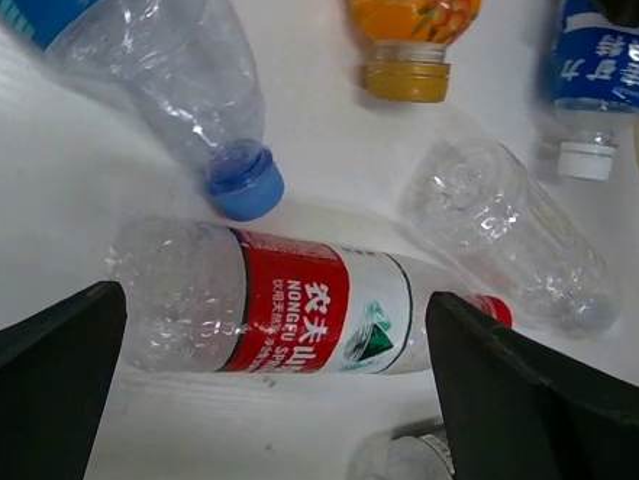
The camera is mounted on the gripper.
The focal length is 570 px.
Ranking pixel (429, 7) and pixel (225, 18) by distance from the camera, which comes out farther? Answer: pixel (429, 7)
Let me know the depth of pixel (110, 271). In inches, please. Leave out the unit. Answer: 9.8
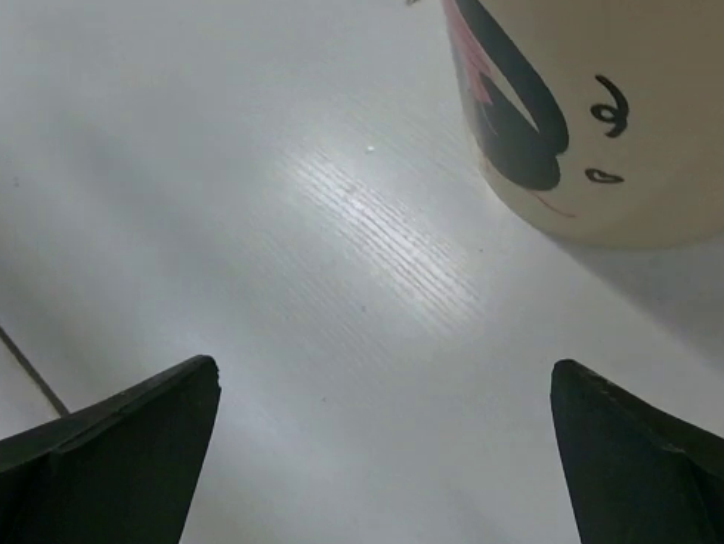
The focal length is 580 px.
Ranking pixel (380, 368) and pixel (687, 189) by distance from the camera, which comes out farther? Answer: pixel (380, 368)
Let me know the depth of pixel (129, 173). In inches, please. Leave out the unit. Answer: 17.7
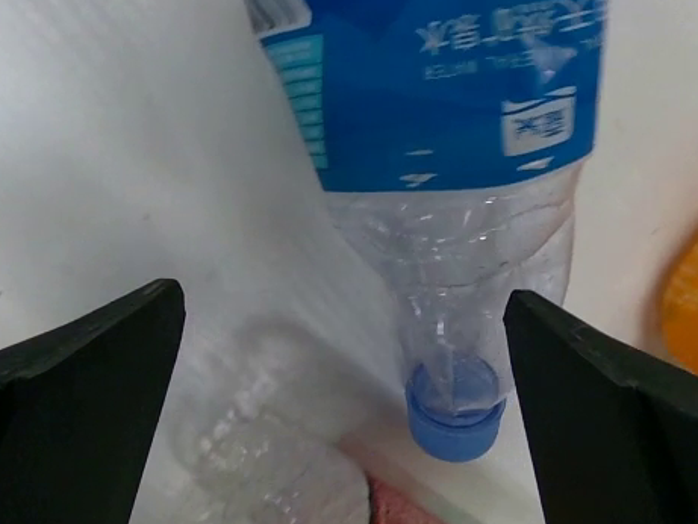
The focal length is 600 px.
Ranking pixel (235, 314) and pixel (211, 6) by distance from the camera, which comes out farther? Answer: pixel (235, 314)
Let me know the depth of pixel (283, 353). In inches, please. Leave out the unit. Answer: 8.1
